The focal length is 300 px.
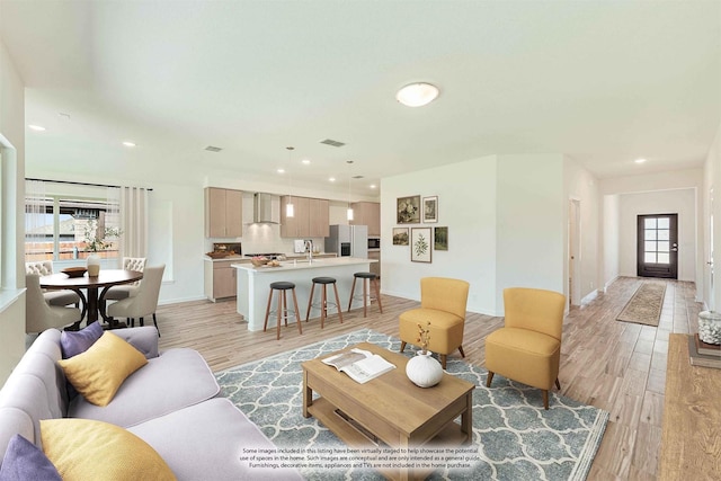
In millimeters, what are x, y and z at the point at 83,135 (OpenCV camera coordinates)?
(-3619, -1371, 3947)

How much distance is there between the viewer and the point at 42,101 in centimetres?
297

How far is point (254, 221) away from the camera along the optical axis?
6871 mm

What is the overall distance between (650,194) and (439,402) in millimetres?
11393

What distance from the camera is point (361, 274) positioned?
5.15m

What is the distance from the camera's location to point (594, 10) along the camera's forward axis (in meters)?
1.77

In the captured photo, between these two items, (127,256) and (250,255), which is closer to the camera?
(127,256)

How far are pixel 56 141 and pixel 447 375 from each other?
5803 millimetres

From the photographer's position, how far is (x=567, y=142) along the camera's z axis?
13.9 ft

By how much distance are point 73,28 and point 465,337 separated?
4.66 metres

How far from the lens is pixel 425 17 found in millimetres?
1839

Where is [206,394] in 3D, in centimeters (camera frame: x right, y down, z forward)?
(-92, 92, 180)

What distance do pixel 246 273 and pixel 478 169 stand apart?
4.16m

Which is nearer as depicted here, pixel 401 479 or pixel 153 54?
pixel 401 479

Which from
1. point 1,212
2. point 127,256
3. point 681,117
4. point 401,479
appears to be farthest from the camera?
point 127,256

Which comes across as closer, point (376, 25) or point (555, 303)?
point (376, 25)

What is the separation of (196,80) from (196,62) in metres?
0.29

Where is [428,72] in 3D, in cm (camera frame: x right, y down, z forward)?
(55, -136, 244)

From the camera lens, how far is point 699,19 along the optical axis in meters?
1.83

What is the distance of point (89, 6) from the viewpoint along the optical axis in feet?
5.78

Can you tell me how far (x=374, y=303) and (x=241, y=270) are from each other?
2520mm

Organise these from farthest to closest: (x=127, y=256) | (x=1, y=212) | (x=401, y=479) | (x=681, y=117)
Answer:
(x=127, y=256) → (x=681, y=117) → (x=1, y=212) → (x=401, y=479)

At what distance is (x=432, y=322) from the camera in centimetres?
314
